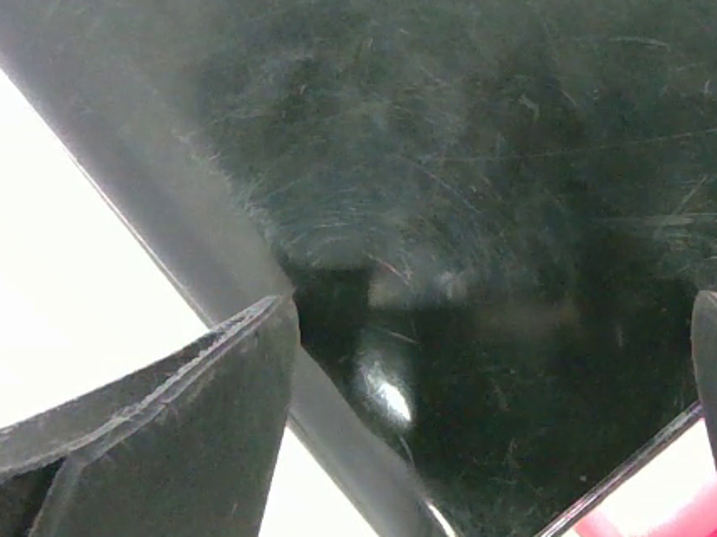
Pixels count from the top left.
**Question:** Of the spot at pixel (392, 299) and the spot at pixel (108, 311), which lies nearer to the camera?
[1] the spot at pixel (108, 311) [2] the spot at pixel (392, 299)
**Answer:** 2

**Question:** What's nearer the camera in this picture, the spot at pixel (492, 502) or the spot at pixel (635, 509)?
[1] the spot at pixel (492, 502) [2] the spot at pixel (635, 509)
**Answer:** 1

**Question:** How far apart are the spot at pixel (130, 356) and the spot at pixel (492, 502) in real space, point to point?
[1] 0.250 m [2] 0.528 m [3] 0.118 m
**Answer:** 1

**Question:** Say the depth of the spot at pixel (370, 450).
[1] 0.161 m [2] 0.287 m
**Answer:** 1

